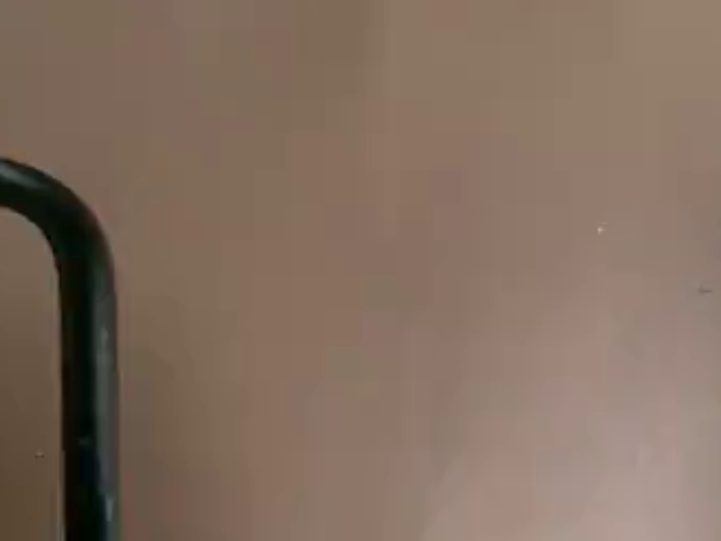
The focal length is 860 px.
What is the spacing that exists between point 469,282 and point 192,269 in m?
0.100

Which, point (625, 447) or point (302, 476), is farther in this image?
point (625, 447)

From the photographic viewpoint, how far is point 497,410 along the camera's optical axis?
0.322m

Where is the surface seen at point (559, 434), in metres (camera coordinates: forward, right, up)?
(0.329, 0.078, -0.065)

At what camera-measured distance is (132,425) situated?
0.291m

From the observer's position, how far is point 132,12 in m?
0.286

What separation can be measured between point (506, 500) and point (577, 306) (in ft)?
0.264

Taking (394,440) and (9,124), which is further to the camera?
(394,440)

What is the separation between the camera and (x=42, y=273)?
283 millimetres

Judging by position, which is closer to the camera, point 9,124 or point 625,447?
point 9,124

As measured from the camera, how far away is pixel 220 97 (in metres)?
0.294

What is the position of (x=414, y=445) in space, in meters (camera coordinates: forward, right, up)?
(0.315, 0.020, -0.066)

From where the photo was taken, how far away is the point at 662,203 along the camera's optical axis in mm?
335

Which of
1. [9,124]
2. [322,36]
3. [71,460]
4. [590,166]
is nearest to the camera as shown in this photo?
[71,460]

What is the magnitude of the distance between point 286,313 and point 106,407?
180mm

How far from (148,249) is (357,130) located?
0.083 metres

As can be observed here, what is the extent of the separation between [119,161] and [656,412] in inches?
8.87

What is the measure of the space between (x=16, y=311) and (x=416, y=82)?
0.513 feet

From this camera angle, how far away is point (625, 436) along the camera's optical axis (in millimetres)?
336

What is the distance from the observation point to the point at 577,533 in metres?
0.332

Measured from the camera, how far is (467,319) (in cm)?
31.8

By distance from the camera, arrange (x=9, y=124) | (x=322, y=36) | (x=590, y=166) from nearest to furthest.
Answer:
(x=9, y=124)
(x=322, y=36)
(x=590, y=166)

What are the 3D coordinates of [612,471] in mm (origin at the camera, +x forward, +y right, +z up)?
(335, 102, -81)
